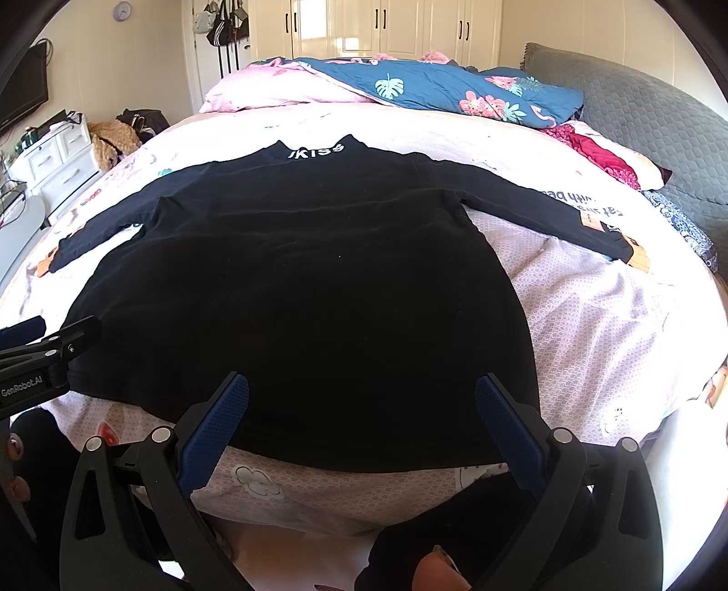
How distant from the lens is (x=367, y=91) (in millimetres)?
868

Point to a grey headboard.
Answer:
[637,114]

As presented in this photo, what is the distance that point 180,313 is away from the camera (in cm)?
17.8

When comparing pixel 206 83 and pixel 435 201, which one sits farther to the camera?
pixel 206 83

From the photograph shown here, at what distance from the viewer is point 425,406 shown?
0.453 feet

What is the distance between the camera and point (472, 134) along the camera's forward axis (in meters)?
0.55

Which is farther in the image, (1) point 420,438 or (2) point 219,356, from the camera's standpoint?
(2) point 219,356

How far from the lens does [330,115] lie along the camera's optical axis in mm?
646

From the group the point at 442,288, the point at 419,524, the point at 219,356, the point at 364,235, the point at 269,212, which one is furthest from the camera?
the point at 269,212

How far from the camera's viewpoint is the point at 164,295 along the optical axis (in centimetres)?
19.1

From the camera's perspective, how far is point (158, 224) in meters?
0.28

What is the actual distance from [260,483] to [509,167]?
0.58m

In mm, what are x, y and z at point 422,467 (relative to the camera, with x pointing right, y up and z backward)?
(32, -90, -126)

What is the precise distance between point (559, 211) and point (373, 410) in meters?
0.38

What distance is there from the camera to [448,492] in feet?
0.43

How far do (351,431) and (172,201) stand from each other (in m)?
0.37

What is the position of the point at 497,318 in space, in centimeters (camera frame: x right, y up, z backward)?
(8.7, -1.3, -16.4)

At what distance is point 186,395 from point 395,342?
0.13m

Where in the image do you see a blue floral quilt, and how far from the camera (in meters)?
(432, 91), 0.808 meters
